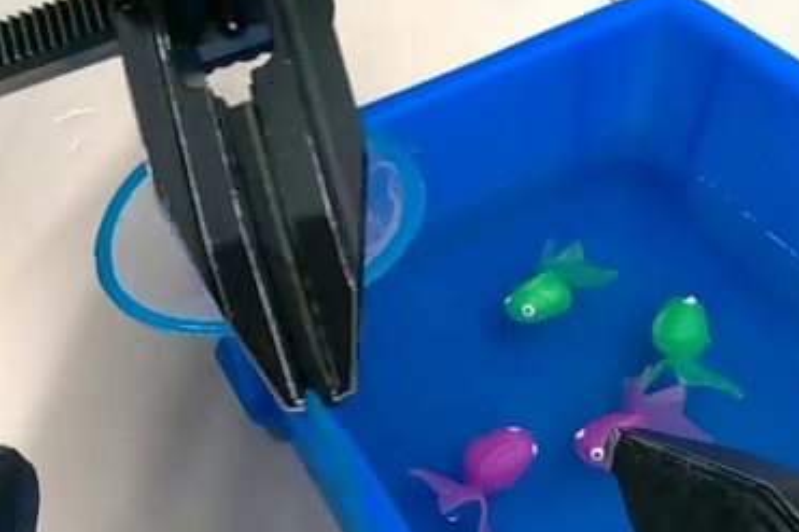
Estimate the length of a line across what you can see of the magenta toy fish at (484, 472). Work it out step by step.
Physical span: about 3.4 cm
Edge pixels: (451, 517), (520, 426)
Span in the image = sqrt((520 - 451)^2 + (517 - 426)^2) = 114 px
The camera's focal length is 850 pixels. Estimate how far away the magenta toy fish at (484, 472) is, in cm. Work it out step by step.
Distance = focal length * physical span / span in the image = 850 * 3.4 / 114 = 25.4 cm
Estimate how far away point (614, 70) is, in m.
0.28
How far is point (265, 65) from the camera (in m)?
0.14
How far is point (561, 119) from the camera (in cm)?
29.5
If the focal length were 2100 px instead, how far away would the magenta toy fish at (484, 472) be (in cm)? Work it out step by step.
Distance = focal length * physical span / span in the image = 2100 * 3.4 / 114 = 62.6 cm
